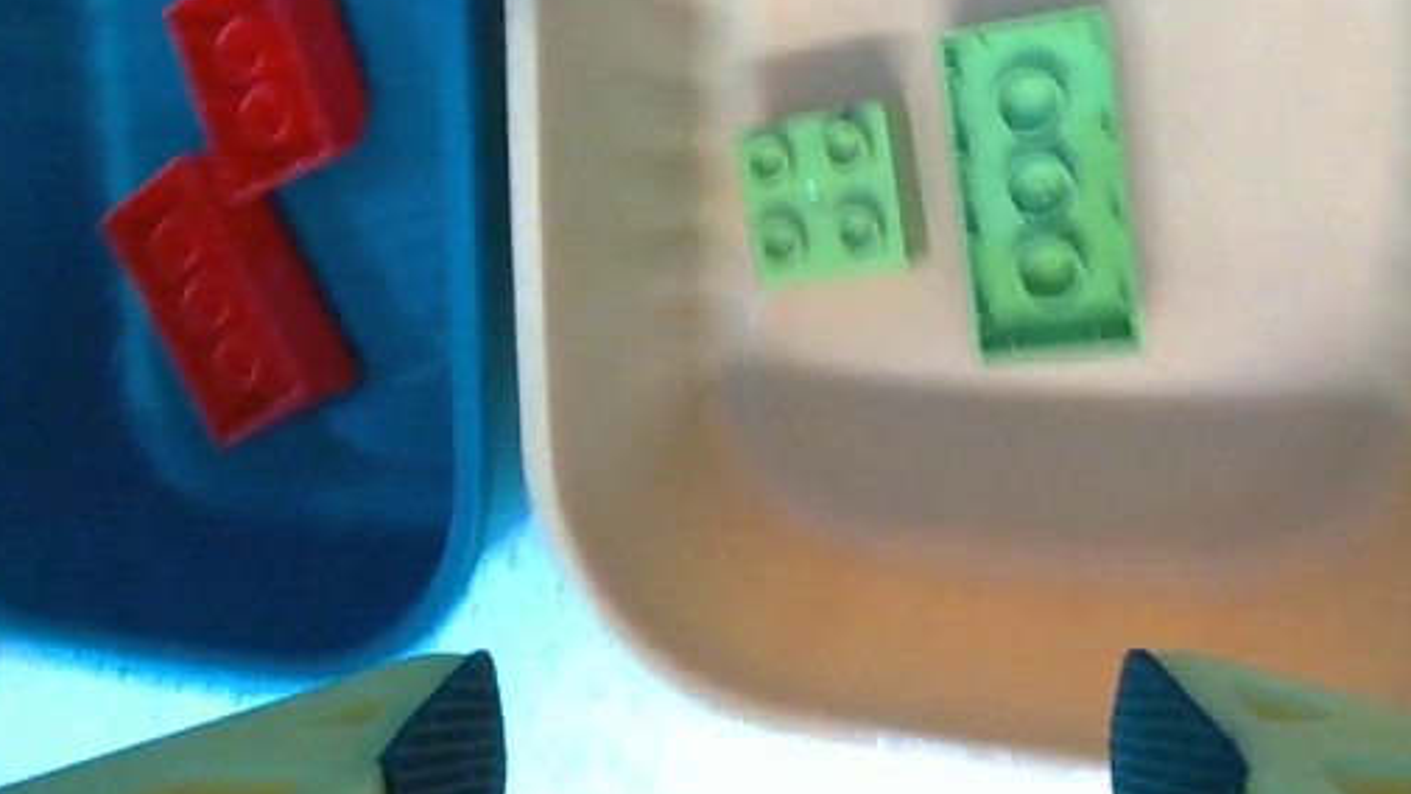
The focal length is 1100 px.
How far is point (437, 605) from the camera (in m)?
0.20
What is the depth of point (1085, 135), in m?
0.21
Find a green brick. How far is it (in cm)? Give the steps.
Position in the image: (1026, 82)
Edge pixels: (1022, 19), (1063, 347)
Span in the image = √((1063 - 1022)² + (347 - 19)²) = 331 px
Physical span ≈ 6.3 cm
Depth = focal length · physical span / span in the image = 1100 · 6.3 / 331 = 20.9 cm
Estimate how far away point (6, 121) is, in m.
0.26
